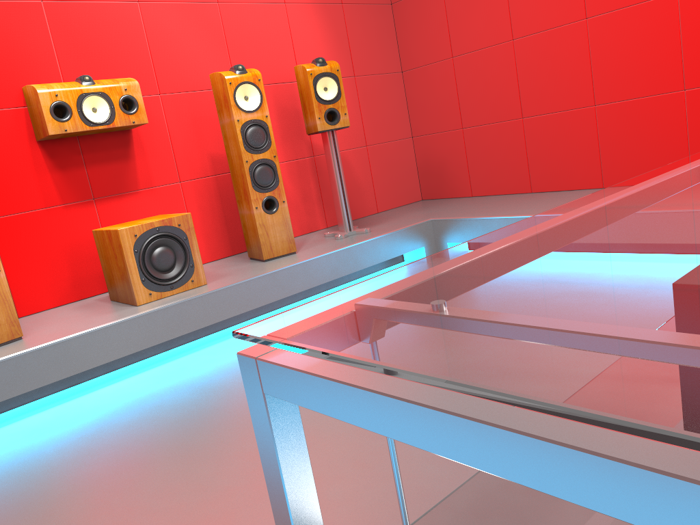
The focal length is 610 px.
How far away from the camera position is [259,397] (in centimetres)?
40

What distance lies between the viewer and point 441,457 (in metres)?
1.51

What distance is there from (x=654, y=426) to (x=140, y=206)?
11.3 feet

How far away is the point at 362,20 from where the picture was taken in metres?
4.39

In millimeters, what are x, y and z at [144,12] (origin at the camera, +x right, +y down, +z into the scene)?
(-1135, -1381, 3350)

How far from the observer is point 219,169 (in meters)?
3.68

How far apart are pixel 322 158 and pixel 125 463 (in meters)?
2.78

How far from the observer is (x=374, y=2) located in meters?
4.46

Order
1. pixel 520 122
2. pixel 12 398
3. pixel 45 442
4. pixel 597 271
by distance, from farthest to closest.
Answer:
pixel 520 122
pixel 12 398
pixel 45 442
pixel 597 271

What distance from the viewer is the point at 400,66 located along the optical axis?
4650mm

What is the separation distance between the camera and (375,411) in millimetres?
306

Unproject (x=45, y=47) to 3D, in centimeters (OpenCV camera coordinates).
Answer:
(-152, -107, 303)

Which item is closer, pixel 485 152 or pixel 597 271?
pixel 597 271

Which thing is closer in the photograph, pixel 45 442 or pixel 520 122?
pixel 45 442

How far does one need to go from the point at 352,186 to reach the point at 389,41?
117 centimetres

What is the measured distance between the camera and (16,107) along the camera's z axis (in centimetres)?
296

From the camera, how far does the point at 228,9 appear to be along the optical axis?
3684mm

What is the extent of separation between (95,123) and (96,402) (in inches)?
55.0

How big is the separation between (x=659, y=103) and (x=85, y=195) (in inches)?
124

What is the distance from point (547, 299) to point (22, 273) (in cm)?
316

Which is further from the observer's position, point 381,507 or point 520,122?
point 520,122

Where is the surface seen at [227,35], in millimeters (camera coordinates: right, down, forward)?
(-746, -1377, 3685)

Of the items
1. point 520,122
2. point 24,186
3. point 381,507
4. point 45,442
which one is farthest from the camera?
point 520,122
